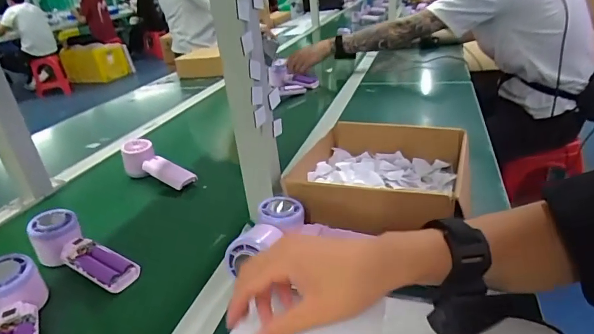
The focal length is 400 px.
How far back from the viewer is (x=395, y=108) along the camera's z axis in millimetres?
1040

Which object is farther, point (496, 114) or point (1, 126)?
point (496, 114)

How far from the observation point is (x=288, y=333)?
292mm

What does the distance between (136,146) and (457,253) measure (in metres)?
0.59

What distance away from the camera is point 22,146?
0.67 metres

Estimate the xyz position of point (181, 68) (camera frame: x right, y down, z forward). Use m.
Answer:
(-0.404, -0.344, 1.398)

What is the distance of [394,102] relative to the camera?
105.9 cm

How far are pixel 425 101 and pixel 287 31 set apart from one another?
52.91 inches

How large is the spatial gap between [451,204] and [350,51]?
32.93 inches

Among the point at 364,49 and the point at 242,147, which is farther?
the point at 364,49

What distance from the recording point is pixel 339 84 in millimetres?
1412

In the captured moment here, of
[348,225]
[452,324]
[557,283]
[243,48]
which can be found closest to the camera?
[452,324]

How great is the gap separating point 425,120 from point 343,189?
64.8 cm

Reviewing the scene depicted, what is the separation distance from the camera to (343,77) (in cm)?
138.1

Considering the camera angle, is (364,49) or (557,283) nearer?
(557,283)

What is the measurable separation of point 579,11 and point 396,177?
1.08 metres

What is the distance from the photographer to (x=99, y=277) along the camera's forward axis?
1.519 ft

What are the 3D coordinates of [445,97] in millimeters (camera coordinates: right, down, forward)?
(397, -186, 1069)

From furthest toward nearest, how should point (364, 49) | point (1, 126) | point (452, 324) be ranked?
point (364, 49), point (1, 126), point (452, 324)

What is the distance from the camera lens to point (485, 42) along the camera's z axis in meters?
1.28

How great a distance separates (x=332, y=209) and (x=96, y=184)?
18.60 inches

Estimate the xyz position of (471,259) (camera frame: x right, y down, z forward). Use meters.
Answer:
(0.140, 0.074, 0.321)

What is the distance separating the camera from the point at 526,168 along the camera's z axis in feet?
4.40
